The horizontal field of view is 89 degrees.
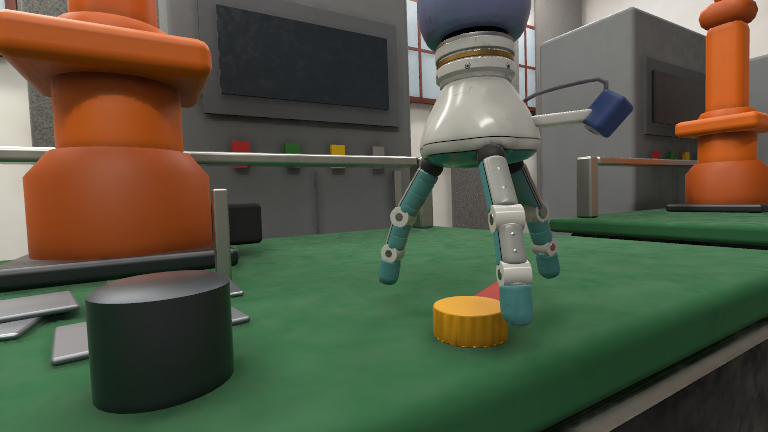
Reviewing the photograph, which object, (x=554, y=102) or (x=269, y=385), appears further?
(x=554, y=102)

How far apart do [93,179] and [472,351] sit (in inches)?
22.10

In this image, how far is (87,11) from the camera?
58.0 cm

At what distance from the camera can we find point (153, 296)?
19.7 centimetres

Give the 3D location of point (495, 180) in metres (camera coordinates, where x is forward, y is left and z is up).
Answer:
(0.248, -0.070, 0.022)

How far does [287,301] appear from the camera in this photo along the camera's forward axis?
1.309ft

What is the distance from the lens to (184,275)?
239 mm

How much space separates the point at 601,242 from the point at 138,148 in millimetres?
820

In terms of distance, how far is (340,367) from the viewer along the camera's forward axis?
23.9 centimetres

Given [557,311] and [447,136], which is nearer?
[447,136]

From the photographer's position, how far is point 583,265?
0.534 meters

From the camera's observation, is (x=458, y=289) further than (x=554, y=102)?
No

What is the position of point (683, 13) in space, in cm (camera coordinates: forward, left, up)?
(453.5, -344.7, 233.1)

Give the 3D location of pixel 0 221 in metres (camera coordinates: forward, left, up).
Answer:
(2.526, 2.459, -0.035)

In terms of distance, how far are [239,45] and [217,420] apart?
1.244 meters

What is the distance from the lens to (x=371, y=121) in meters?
1.454

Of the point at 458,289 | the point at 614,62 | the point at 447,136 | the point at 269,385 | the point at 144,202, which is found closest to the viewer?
the point at 269,385

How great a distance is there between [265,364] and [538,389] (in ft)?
0.547

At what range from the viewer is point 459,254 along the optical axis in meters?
0.670

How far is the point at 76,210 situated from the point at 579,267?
687 millimetres

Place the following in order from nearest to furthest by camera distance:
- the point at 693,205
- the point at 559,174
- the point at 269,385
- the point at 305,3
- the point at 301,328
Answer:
1. the point at 269,385
2. the point at 301,328
3. the point at 305,3
4. the point at 693,205
5. the point at 559,174

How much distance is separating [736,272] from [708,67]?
153.3 cm

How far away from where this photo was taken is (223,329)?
0.224m
